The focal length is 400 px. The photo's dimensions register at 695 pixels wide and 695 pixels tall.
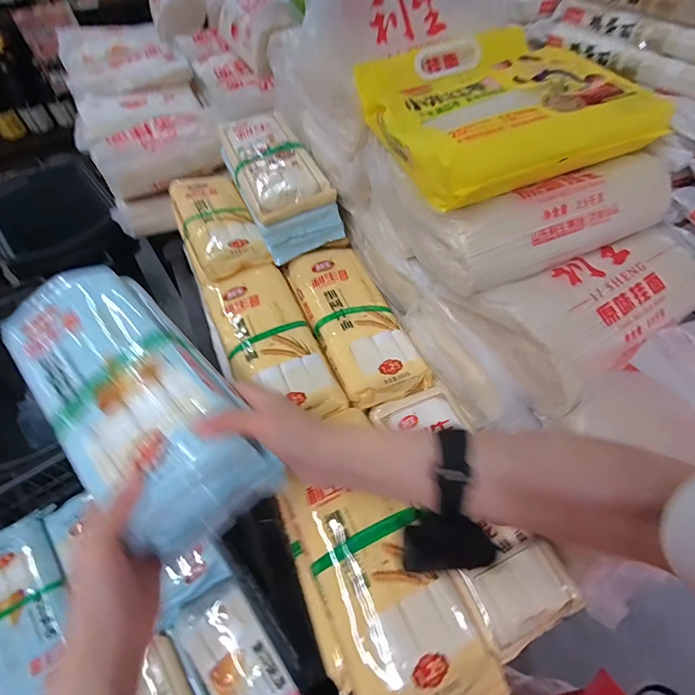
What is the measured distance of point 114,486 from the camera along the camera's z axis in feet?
0.923

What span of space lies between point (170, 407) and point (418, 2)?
53.7 cm

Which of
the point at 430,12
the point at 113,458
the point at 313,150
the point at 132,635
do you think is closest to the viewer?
the point at 132,635

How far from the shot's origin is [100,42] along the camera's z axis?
3.442ft

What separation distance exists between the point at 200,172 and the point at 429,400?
0.631 m

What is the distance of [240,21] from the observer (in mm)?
879

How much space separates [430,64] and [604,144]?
0.234m

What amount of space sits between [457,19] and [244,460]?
1.930 feet

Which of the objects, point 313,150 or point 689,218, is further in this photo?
point 313,150

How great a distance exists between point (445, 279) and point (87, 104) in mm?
942

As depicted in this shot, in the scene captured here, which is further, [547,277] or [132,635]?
[547,277]

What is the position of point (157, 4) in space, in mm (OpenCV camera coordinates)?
(-515, -930, 1071)

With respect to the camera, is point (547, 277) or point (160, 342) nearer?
point (160, 342)

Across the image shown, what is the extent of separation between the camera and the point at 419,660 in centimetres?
33.0

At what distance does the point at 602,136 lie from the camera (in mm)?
374

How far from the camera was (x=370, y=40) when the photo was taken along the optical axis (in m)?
0.461

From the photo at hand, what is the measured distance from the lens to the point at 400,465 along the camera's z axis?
11.05 inches

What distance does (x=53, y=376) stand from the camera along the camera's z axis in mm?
336

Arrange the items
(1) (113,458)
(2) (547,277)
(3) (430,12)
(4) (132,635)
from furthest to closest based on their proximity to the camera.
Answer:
(3) (430,12)
(2) (547,277)
(1) (113,458)
(4) (132,635)

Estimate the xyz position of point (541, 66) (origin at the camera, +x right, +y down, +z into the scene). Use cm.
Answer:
(22.1, -31.8, 44.3)

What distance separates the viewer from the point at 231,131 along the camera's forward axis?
2.122 feet

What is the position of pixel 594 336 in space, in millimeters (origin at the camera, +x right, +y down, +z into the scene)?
(230, -10, 366)

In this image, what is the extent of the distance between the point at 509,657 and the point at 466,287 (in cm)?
34.0
